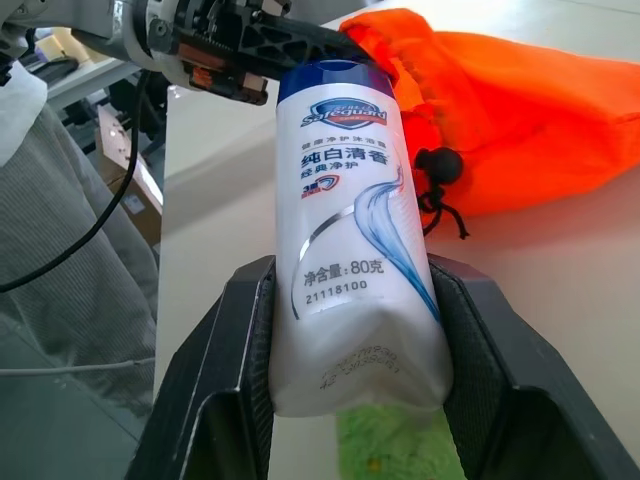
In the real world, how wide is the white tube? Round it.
approximately 3 cm

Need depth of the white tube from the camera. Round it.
approximately 8 cm

